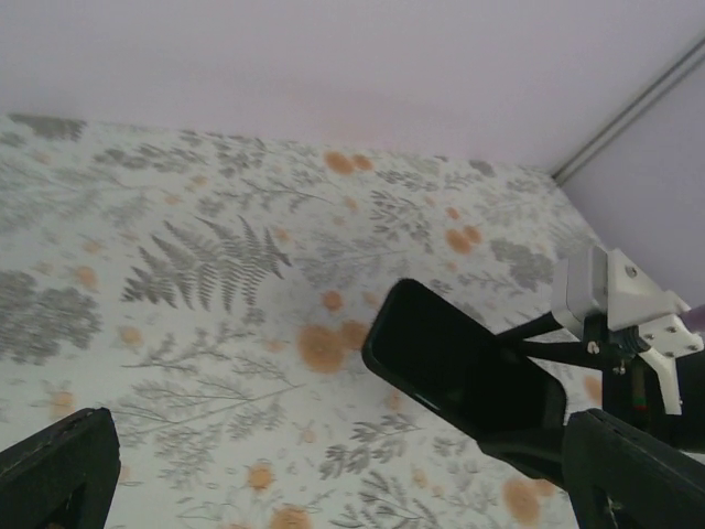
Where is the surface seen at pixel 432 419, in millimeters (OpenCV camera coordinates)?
(70, 137, 425)

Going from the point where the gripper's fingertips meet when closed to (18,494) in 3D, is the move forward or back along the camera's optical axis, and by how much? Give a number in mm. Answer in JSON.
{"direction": "back", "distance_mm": 30}

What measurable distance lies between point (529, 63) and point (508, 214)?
0.693ft

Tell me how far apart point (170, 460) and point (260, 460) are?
0.201 ft

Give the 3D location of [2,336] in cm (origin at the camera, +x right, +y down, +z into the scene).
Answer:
(-22.2, 4.6, 29.0)

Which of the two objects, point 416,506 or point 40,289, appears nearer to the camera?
point 40,289

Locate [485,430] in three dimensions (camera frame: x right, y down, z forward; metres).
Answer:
(0.083, 0.104, 0.303)

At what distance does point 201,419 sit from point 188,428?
0.010 m

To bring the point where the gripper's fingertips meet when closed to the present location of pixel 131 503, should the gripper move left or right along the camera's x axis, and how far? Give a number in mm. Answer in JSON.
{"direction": "left", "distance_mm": 128}

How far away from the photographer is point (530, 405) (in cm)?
33.2

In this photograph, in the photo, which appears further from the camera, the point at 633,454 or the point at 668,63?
the point at 668,63

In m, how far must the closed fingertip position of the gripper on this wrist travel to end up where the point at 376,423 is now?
0.312

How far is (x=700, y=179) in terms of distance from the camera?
0.776 m

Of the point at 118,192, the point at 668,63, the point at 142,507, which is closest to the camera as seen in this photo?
the point at 142,507

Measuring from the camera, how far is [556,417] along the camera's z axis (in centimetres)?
33.9

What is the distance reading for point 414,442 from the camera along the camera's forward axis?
400 mm

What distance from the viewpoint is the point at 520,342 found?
1.122 ft

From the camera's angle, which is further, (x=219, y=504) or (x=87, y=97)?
(x=87, y=97)

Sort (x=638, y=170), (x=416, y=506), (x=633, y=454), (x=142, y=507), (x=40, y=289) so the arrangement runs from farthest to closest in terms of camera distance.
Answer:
(x=638, y=170), (x=416, y=506), (x=40, y=289), (x=142, y=507), (x=633, y=454)

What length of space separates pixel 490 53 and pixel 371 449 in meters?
0.484

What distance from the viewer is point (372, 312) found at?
1.526 ft

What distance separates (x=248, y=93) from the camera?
0.485 meters

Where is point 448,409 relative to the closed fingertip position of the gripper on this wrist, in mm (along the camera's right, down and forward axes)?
(61, 55, 201)

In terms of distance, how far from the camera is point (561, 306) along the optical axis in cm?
24.0

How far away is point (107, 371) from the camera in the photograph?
12.22 inches

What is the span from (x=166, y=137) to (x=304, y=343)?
24.9 cm

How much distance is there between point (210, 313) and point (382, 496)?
0.192 meters
